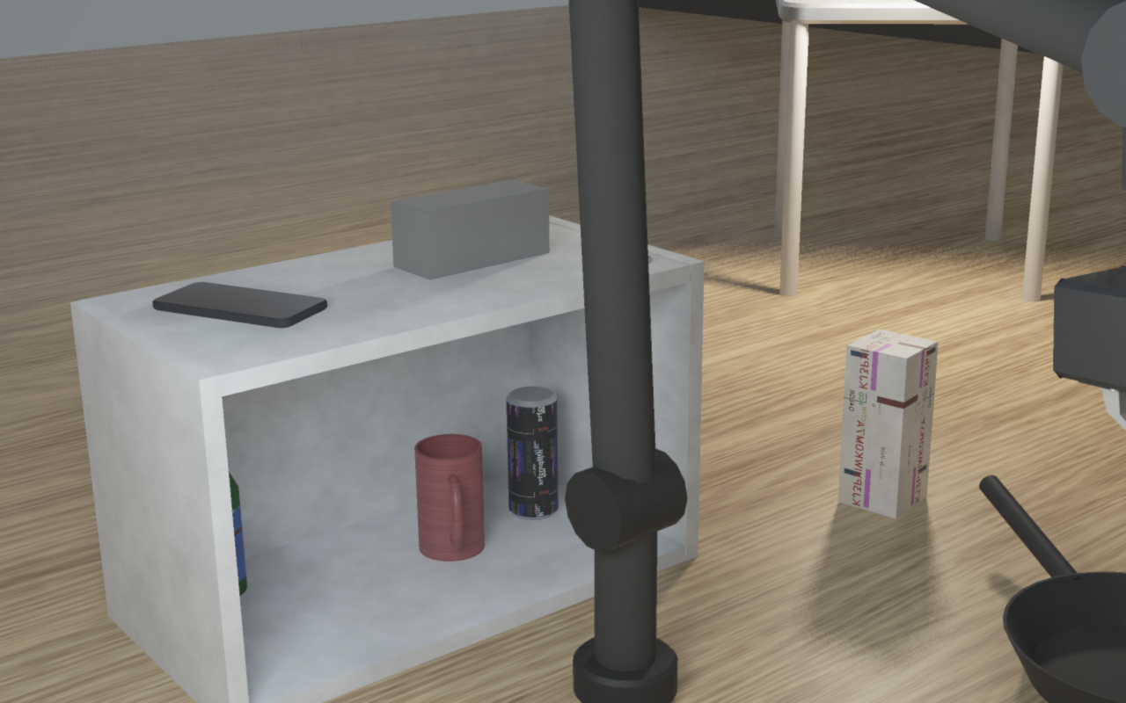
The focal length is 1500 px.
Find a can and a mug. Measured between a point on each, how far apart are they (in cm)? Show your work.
Can: pixel (532, 452), depth ≈ 155.5 cm
Mug: pixel (449, 496), depth ≈ 147.2 cm
Offset in the image plane ≈ 8.8 cm
Depth offset = 155.5 - 147.2 = 8.3 cm
Straight-line distance = √(offset in the image plane² + depth offset²) = √(8.8² + 8.3²) = 12.1 cm
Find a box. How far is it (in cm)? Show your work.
Position in the image: (470, 228)
Edges: (393, 243), (548, 215)
Size in pixels = √((548 - 393)² + (243 - 215)²) = 158 px
True size ≈ 15.6 cm
Distance from the camera = focal length · true size / size in pixels = 1500 · 15.6 / 158 = 148.1 cm
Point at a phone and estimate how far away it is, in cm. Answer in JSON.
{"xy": [240, 304], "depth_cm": 129.1}
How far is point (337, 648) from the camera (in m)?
1.34
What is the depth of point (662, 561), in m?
1.51
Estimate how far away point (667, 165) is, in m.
3.37
